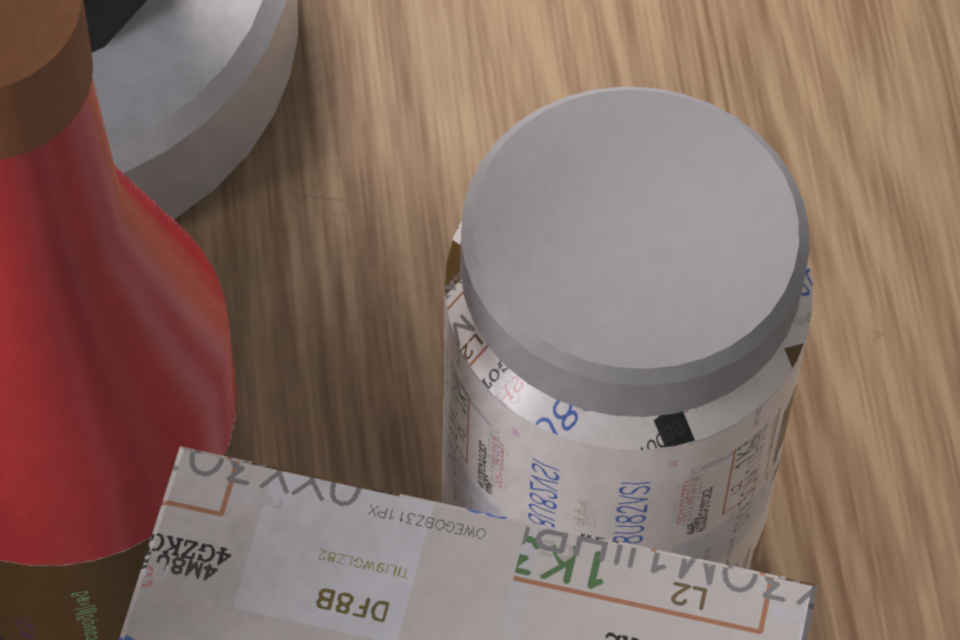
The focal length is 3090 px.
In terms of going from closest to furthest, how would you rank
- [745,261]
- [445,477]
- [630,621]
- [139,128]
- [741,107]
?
[630,621]
[745,261]
[445,477]
[139,128]
[741,107]

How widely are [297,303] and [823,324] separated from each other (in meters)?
0.113

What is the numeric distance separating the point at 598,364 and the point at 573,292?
0.014 m

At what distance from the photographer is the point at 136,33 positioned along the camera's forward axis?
65.4cm

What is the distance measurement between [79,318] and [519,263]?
0.271 ft

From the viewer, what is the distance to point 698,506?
21.34 inches

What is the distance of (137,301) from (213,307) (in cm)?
2.6

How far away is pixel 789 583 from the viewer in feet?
1.381

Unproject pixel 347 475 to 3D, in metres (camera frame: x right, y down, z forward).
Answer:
(-0.028, 0.032, 0.642)

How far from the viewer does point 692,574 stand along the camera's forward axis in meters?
0.421

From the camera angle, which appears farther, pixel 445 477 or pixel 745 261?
pixel 445 477

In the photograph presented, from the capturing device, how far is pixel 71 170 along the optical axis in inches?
17.26

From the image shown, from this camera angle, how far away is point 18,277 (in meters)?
0.452

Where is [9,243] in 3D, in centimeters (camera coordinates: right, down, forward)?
(-6.8, -1.1, 44.4)

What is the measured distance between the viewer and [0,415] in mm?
473

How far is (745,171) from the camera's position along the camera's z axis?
52.1cm

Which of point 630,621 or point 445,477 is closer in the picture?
point 630,621

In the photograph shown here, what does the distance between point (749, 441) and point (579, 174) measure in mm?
55

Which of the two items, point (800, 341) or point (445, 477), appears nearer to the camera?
point (800, 341)

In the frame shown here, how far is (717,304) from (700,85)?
7.52 inches

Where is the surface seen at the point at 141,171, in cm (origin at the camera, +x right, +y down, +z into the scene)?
(-7.1, -3.1, 64.5)

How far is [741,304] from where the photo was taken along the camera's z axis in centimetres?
50.8

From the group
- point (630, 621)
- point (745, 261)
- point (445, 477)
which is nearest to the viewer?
point (630, 621)
